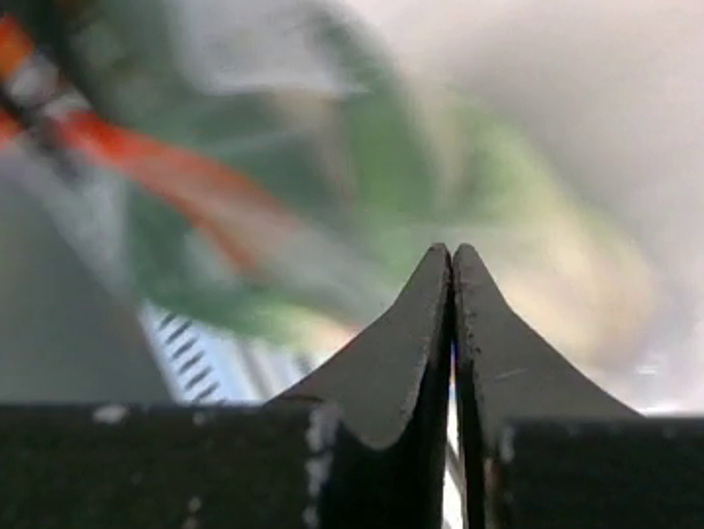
Operator: depth from camera for the spot at column 550, row 384
A: 8.3 cm B: 17.5 cm
Robot: A
Operator: How far into the scene is the spot at column 350, row 2, counting from the camera?
A: 49.2 cm B: 87.4 cm
Robot: A
Operator: Check whether the distance from the camera to the spot at column 575, row 181 is below 20 cm.
A: No B: Yes
Robot: A
Operator: Depth of the spot at column 661, row 73 from the viewer?
A: 19.2 cm B: 13.3 cm C: 27.6 cm D: 39.9 cm
Robot: D
Operator: If you measured straight from the spot at column 673, row 363 to the spot at column 661, row 73 with a ruler, what would you get?
A: 11.0 cm B: 15.8 cm C: 22.6 cm D: 32.5 cm
Robot: B
Operator: Of the spot at column 22, row 245 and the spot at column 563, row 18, which one is farther from the camera?
A: the spot at column 22, row 245 B: the spot at column 563, row 18
Robot: A
Operator: Give me the depth of the spot at column 673, row 363.
A: 71.9 cm B: 37.7 cm
Robot: B
